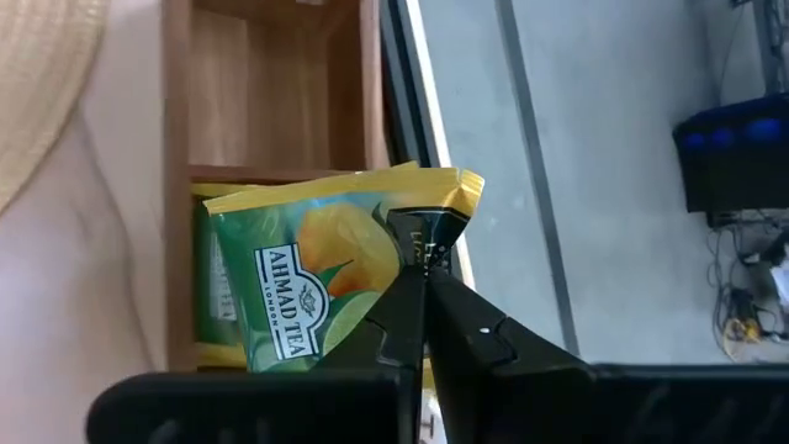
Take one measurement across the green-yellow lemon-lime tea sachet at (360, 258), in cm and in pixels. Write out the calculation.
Physical span ~ 6.5 cm
Edges: (231, 291), (460, 233)
Span in the image = sqrt((460 - 231)**2 + (291 - 233)**2) = 236 px
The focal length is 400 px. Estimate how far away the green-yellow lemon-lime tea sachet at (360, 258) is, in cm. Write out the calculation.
Distance = focal length * physical span / span in the image = 400 * 6.5 / 236 = 11.0 cm
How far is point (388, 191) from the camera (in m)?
0.105
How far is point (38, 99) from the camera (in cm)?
14.8
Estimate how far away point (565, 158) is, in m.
1.549
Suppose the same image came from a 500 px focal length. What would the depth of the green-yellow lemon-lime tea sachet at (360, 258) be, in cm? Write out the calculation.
Distance = focal length * physical span / span in the image = 500 * 6.5 / 236 = 13.8 cm
